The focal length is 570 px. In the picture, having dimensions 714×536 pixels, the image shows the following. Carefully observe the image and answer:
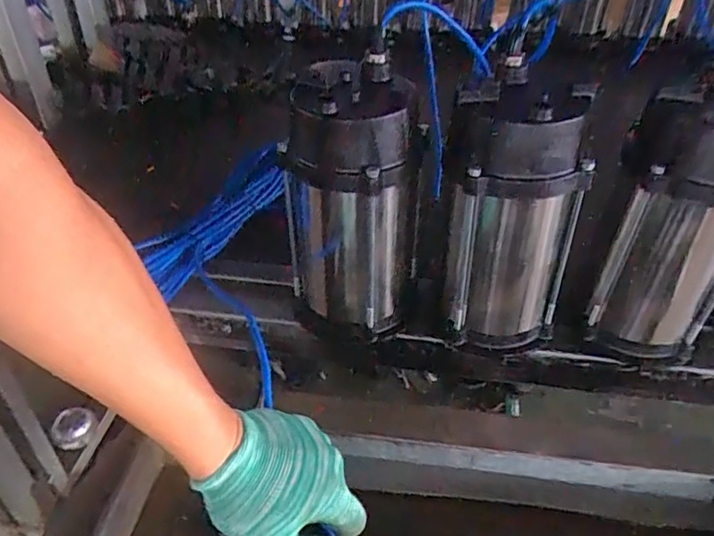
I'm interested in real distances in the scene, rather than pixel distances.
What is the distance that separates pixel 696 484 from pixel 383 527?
28.2 centimetres

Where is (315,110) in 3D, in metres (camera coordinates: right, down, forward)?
(-0.035, -0.130, 0.469)

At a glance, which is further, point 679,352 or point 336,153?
point 679,352

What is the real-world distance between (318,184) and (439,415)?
0.241 metres

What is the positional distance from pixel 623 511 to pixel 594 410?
0.118 metres

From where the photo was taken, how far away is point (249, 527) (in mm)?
390

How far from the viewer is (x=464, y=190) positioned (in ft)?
1.629

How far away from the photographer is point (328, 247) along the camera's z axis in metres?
0.547

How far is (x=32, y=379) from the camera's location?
1.149 meters

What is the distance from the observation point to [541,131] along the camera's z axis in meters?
0.441

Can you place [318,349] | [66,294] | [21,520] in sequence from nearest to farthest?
[66,294]
[318,349]
[21,520]

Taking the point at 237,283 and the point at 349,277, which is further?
the point at 237,283

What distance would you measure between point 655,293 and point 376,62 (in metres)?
0.340

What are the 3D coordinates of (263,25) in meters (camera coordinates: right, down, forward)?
(-0.214, -0.555, 1.293)

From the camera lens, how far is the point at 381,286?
56.1 centimetres

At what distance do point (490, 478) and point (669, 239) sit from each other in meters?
0.268

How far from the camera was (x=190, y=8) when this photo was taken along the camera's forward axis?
1245 millimetres

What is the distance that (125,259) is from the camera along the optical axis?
0.323 meters

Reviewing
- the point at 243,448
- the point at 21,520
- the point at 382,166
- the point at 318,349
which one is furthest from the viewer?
the point at 21,520

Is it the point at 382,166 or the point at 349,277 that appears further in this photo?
the point at 349,277

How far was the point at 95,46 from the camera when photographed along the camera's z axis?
1047 millimetres

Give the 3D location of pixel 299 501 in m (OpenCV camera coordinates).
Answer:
(-0.041, 0.163, 0.396)

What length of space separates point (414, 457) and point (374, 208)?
23.1 centimetres
